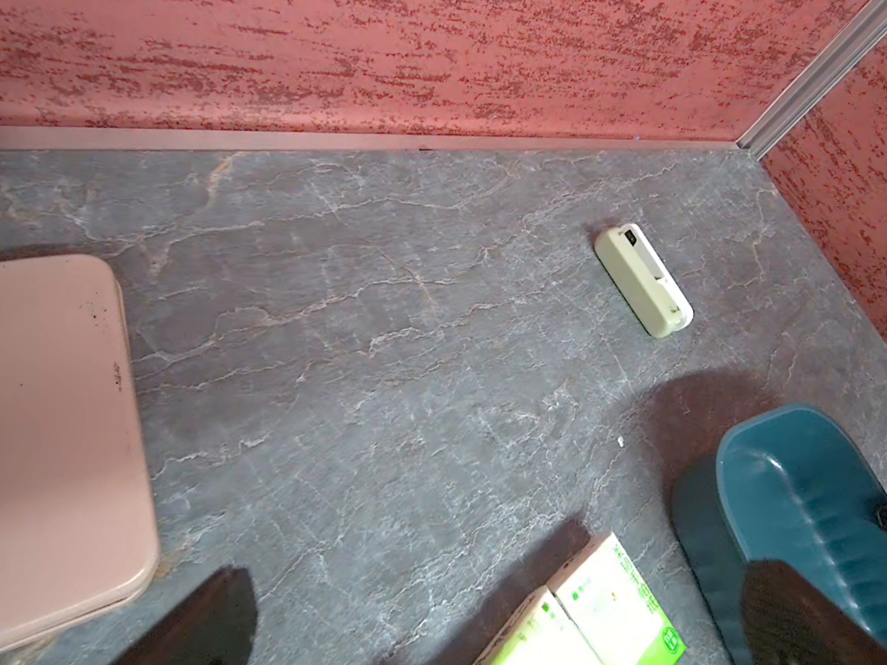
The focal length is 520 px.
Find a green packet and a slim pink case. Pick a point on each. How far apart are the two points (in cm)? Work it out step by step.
Green packet: pixel (600, 589), depth ≈ 29.8 cm
Slim pink case: pixel (44, 503), depth ≈ 21.7 cm
Gap across the image ≈ 26.2 cm
Depth gap = 29.8 - 21.7 = 8.1 cm
Distance = sqrt(gap across the image^2 + depth gap^2) = sqrt(26.2^2 + 8.1^2) = 27.4 cm
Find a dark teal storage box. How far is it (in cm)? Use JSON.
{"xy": [783, 497], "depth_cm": 43.2}
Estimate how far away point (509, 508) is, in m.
0.330
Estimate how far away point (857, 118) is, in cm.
67.7
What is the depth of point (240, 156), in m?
0.379
